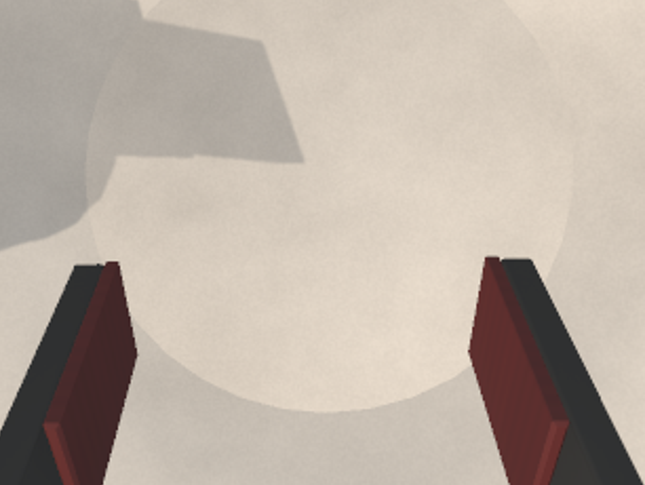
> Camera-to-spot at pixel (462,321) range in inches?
6.4 inches.
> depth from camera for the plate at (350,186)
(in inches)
6.5 inches.
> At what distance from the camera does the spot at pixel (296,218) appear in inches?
6.5 inches.
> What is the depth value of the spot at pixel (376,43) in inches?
6.6 inches.
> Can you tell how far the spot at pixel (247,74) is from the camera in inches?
6.6 inches.
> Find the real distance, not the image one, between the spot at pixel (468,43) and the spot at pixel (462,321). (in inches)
2.7 inches.
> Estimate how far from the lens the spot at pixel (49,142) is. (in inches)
6.5 inches.
